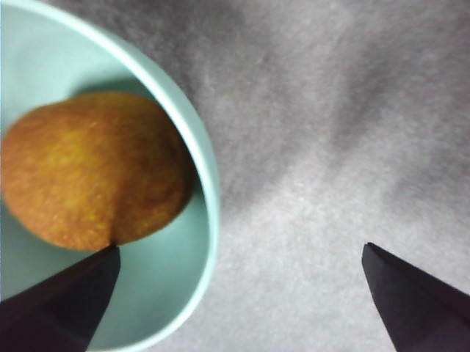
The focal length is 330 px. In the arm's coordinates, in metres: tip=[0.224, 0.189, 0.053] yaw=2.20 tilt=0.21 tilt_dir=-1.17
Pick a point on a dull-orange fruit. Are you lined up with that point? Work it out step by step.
Dull-orange fruit: pixel (92, 169)
Going straight down, the gripper lands at: (256, 219)
Error right in the picture ≈ -0.044 m
Error up in the picture ≈ 0.036 m
Picture right, in the arm's axes = (cos(yaw), sin(yaw)) = (cos(2.20), sin(2.20)) = (-0.589, 0.808)
Picture up, in the arm's axes = (-sin(yaw), cos(yaw)) = (-0.808, -0.589)
Move = error right * picture right + error up * picture up = -0.044 * (-0.589, 0.808) + 0.036 * (-0.808, -0.589) = (-0.003, -0.057) m
New position = tip + move = (0.224, 0.189) + (-0.003, -0.057) = (0.221, 0.132) m
Distance to move = sqrt((-0.003)^2 + (-0.057)^2) = 0.057 m
Lined up (within 0.02 m)? 0.057 >= 0.02, so no
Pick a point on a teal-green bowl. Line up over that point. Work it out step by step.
Teal-green bowl: pixel (207, 177)
Going straight down, the gripper lands at: (256, 219)
Error right in the picture ≈ -0.005 m
Error up in the picture ≈ 0.039 m
Picture right, in the arm's axes = (cos(yaw), sin(yaw)) = (cos(2.20), sin(2.20)) = (-0.589, 0.808)
Picture up, in the arm's axes = (-sin(yaw), cos(yaw)) = (-0.808, -0.589)
Move = error right * picture right + error up * picture up = -0.005 * (-0.589, 0.808) + 0.039 * (-0.808, -0.589) = (-0.029, -0.027) m
New position = tip + move = (0.224, 0.189) + (-0.029, -0.027) = (0.195, 0.162) m
Distance to move = sqrt((-0.029)^2 + (-0.027)^2) = 0.040 m
Lined up before the move (within 0.02 m)? 0.040 >= 0.02, so no
